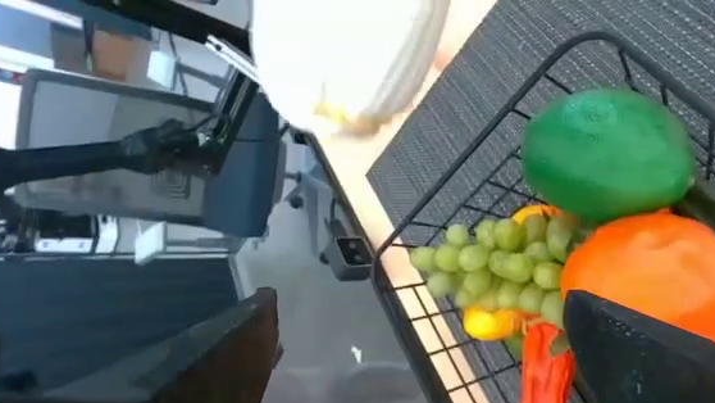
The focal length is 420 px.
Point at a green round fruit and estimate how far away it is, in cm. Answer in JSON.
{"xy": [606, 145], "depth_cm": 19.8}
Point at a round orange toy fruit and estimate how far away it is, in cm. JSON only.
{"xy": [655, 263], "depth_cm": 17.6}
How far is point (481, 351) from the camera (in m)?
0.391
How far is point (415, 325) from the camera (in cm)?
45.3
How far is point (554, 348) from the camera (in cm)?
26.0
